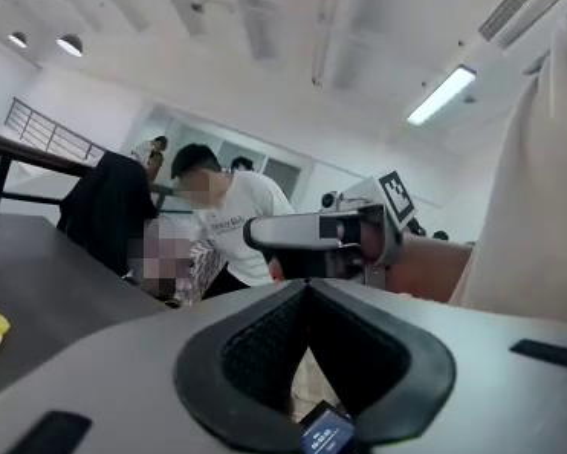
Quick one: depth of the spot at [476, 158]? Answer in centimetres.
280.9 cm
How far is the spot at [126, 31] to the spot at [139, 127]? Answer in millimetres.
1680 mm
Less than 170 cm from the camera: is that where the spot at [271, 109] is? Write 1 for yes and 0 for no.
0
